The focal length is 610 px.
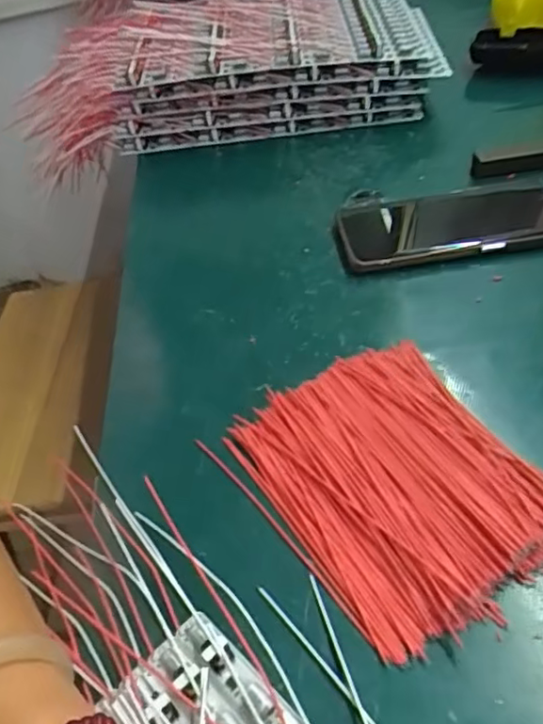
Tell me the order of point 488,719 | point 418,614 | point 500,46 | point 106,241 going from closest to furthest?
point 488,719
point 418,614
point 500,46
point 106,241

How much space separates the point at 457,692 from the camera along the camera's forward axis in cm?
23.9

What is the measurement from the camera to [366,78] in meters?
0.561

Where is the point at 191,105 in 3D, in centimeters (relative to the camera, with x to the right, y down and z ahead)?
(-7.5, -24.2, 59.0)

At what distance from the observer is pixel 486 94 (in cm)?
60.8

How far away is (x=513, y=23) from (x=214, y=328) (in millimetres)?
478

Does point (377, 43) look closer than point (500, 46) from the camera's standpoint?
Yes

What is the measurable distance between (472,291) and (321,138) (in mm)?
255

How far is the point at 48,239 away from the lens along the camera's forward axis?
1.510 meters

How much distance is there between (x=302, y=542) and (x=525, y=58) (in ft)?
1.846

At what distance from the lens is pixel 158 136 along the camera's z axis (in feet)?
2.003

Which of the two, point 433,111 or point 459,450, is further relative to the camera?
point 433,111

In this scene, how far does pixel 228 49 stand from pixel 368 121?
14.9 cm

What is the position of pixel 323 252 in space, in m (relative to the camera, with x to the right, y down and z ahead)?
(0.039, -0.081, 0.461)

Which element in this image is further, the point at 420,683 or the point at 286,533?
the point at 286,533

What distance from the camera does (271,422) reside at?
336 millimetres

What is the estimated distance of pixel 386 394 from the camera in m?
0.334

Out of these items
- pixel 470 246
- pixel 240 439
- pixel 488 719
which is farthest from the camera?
pixel 470 246

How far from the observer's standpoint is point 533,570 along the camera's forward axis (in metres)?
0.268

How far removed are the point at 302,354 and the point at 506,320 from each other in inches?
5.16

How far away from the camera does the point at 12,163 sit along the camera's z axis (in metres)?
1.399

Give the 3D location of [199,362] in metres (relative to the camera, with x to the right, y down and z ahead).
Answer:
(-0.046, 0.001, 0.392)

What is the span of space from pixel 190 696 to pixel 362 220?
0.353m
